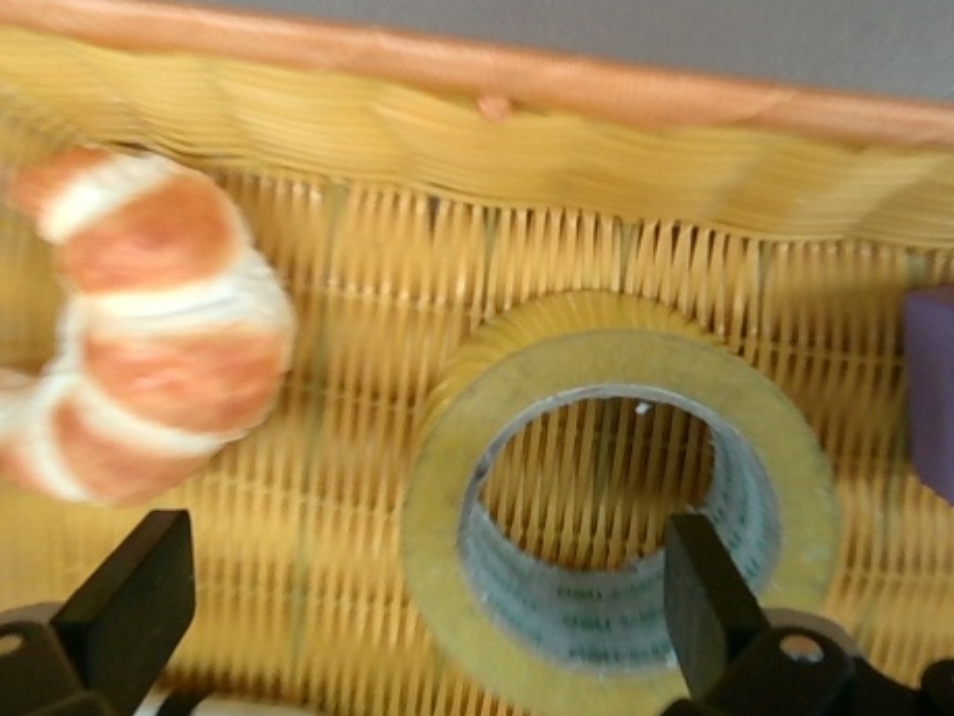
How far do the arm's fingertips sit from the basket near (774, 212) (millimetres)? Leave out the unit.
137
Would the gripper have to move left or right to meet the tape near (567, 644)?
right
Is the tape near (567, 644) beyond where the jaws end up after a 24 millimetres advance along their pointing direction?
Yes.
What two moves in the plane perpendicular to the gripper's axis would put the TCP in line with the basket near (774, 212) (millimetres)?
95 to the right / 69 up
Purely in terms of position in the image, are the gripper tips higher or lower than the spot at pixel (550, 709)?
Higher.
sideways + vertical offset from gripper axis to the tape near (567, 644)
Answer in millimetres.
35 to the right / 50 down
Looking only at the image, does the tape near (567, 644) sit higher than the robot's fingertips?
No.
